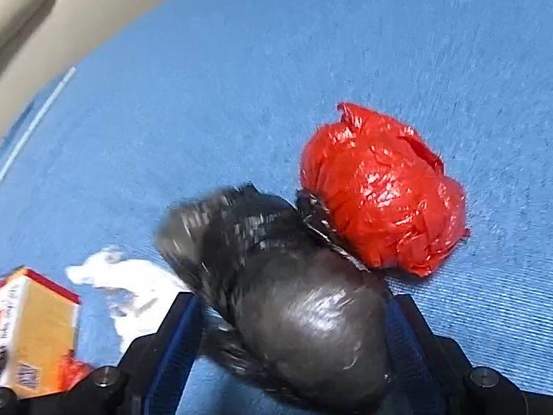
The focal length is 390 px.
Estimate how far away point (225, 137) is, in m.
0.269
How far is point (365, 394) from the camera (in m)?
0.112
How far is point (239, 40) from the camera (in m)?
0.358
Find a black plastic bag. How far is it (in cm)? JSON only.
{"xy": [308, 334], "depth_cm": 11.2}
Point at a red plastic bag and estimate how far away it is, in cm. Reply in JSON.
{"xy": [385, 187], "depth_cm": 13.9}
